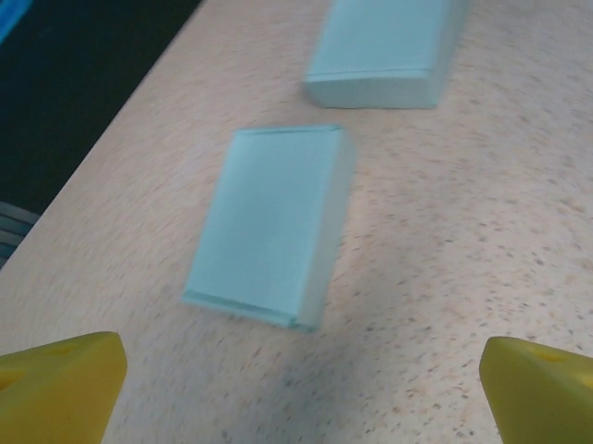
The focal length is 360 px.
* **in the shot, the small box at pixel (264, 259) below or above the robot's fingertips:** above
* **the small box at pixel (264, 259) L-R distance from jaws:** 2.7 cm left
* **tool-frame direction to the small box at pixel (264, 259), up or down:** down
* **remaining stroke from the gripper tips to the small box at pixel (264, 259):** 14.9 cm
